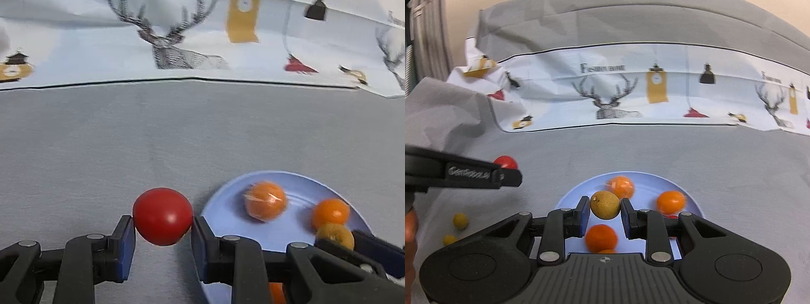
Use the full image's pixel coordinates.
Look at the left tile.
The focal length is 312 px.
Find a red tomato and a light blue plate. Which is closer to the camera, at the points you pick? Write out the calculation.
Red tomato: at (162, 216), depth ≈ 14.1 cm
Light blue plate: at (217, 207), depth ≈ 27.4 cm
Compare the depths: 14.1 < 27.4
Closer to the camera: red tomato
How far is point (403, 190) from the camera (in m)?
0.351
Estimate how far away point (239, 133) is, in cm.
37.4
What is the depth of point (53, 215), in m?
0.255
